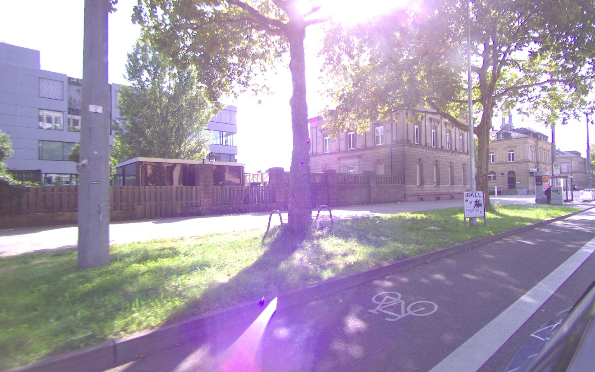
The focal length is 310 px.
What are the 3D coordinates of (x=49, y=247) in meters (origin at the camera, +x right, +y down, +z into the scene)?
(-5.98, 1.53, 7.52)

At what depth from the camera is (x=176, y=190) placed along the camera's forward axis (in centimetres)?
1480

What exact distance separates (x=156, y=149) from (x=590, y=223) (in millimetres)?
26421

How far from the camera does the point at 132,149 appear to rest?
2528 cm

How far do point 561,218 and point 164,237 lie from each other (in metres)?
16.9

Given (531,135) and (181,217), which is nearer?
(181,217)

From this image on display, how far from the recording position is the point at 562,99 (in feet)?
64.8

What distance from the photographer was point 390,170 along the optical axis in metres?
29.3

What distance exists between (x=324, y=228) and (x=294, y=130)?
2761mm

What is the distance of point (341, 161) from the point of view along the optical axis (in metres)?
34.0

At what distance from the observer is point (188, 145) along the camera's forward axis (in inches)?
1047

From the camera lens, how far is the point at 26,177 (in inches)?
538

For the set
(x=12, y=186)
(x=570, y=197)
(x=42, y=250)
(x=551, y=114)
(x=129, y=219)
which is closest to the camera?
(x=42, y=250)

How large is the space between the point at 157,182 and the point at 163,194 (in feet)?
4.55

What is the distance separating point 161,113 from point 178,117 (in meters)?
1.28

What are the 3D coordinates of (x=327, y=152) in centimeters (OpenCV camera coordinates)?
(395, -334, 3556)

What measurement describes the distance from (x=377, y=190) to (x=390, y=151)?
5707 mm

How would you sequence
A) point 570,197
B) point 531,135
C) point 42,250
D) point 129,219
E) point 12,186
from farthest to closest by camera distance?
1. point 531,135
2. point 570,197
3. point 129,219
4. point 12,186
5. point 42,250

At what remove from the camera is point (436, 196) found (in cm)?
3137

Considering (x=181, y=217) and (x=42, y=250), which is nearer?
(x=42, y=250)

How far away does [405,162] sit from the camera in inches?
1105

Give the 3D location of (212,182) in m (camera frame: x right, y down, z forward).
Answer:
(-4.56, -0.01, 17.34)

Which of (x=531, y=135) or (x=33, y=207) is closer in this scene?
(x=33, y=207)
